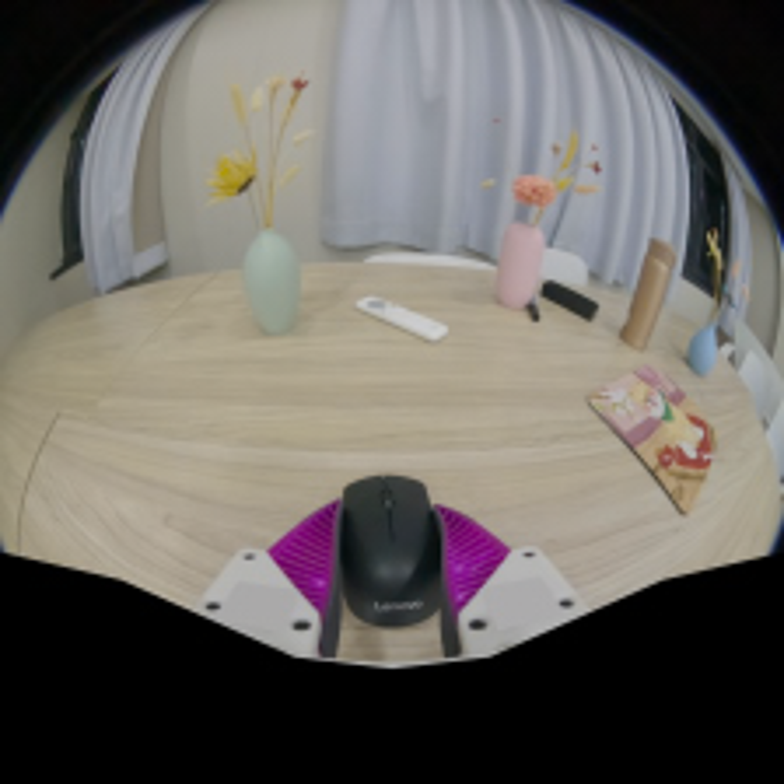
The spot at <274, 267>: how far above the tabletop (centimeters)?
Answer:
9.5
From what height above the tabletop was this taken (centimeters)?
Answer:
19.8
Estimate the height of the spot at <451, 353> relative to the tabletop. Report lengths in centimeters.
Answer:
0.0
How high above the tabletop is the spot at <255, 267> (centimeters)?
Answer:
9.8
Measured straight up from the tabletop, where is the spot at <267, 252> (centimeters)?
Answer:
11.4
